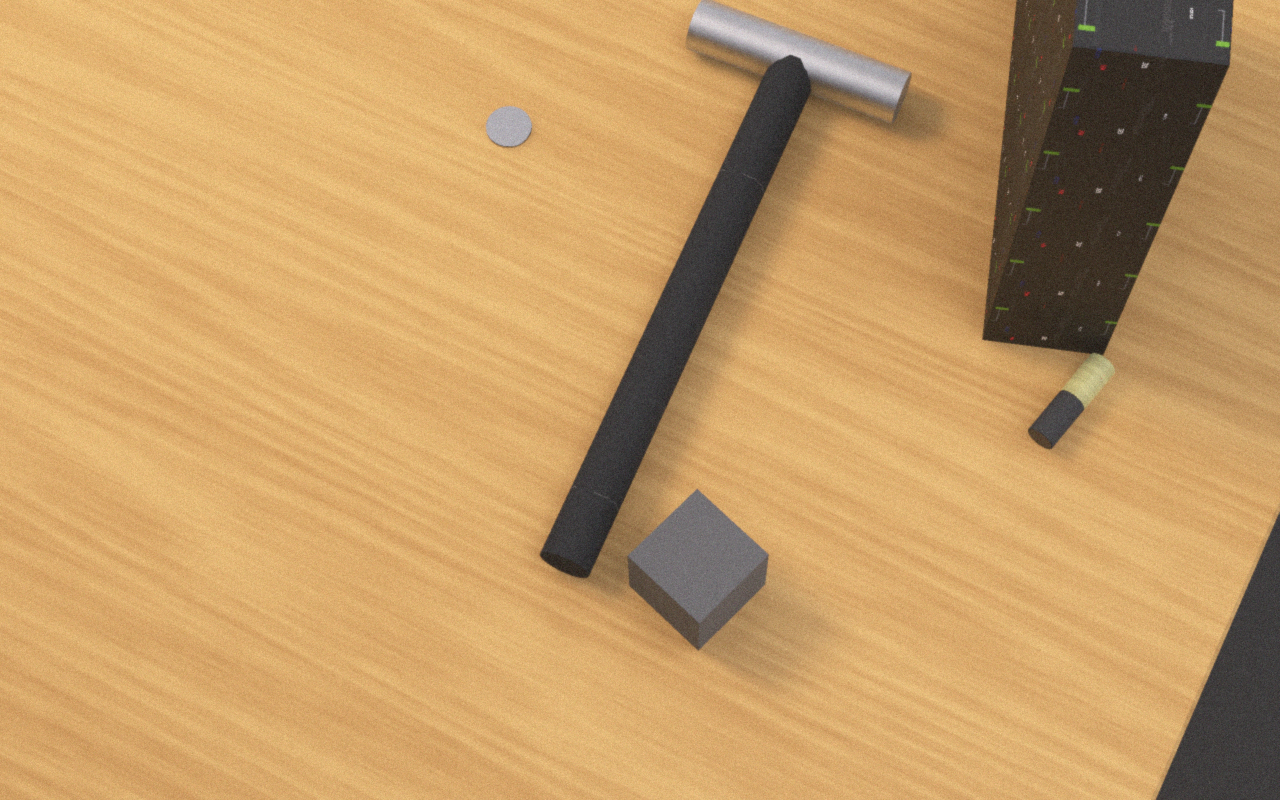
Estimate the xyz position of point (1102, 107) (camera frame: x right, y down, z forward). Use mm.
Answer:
(178, -113, 894)

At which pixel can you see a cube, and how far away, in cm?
[697, 569], 102.2 cm

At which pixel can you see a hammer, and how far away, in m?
(711, 247), 1.101 m

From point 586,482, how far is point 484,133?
20.2 cm

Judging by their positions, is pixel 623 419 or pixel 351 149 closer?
pixel 623 419

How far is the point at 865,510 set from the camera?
3.535 feet

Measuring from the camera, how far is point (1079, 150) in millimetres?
927

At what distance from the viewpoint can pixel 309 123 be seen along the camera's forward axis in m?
1.16

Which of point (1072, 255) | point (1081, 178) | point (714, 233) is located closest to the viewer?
point (1081, 178)

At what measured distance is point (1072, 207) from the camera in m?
0.97

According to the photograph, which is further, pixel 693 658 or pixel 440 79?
pixel 440 79

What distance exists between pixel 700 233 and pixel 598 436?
11.3 centimetres

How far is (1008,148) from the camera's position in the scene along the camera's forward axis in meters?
1.10

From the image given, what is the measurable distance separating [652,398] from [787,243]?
4.50 inches

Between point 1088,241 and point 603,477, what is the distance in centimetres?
24.1

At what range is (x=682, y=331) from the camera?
108.7cm

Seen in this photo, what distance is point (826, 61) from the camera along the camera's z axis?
44.77 inches

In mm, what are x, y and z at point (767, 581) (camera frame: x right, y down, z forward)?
(58, 83, 1065)

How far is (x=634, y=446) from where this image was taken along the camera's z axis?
106.7 cm
